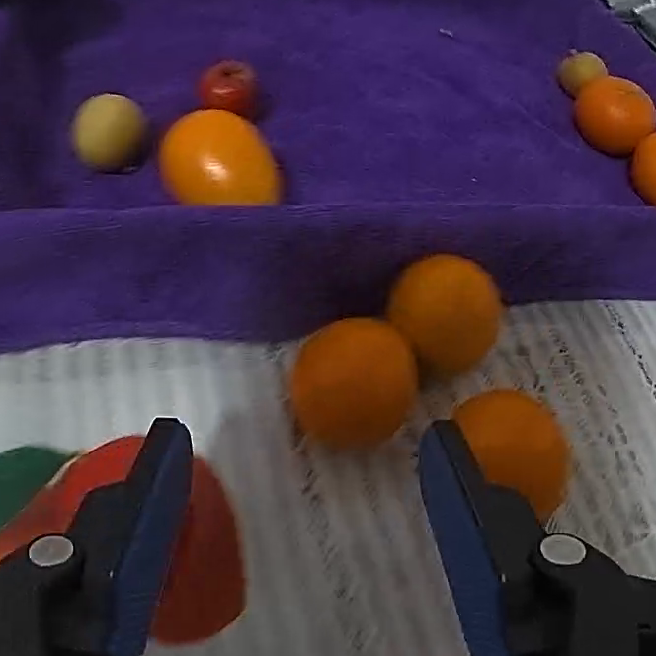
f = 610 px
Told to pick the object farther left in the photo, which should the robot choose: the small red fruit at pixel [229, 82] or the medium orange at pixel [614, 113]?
the small red fruit

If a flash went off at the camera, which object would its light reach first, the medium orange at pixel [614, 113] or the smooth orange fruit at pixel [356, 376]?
the smooth orange fruit

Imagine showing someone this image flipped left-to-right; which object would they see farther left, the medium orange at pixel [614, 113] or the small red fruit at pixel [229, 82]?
the medium orange

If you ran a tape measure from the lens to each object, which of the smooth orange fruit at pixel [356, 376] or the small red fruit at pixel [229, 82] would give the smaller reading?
the smooth orange fruit

